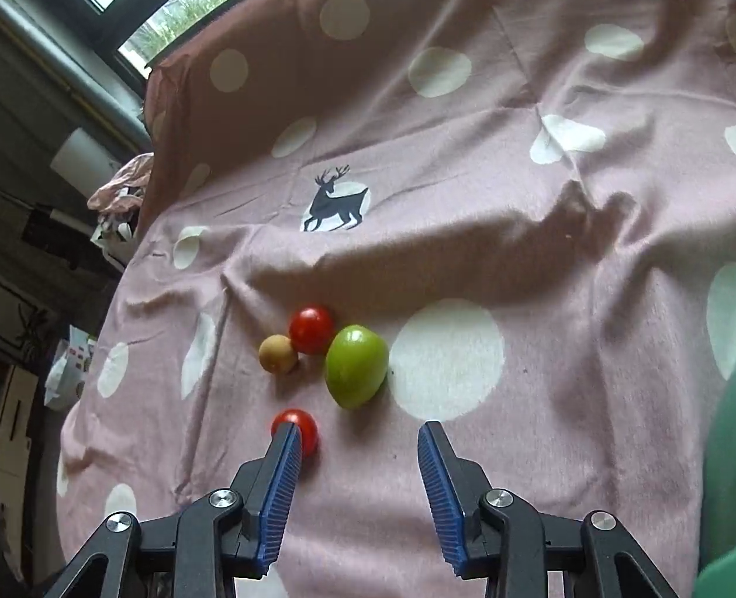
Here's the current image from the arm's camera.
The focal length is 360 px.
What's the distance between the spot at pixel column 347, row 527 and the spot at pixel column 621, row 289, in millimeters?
around 182 millimeters

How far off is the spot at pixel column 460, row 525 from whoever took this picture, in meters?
around 0.067 meters

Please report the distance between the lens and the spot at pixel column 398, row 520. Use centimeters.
around 15.5 centimeters

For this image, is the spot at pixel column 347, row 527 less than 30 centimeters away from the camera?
yes

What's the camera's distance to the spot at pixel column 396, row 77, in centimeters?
around 34.3 centimeters

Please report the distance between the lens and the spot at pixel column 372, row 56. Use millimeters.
around 369 millimeters

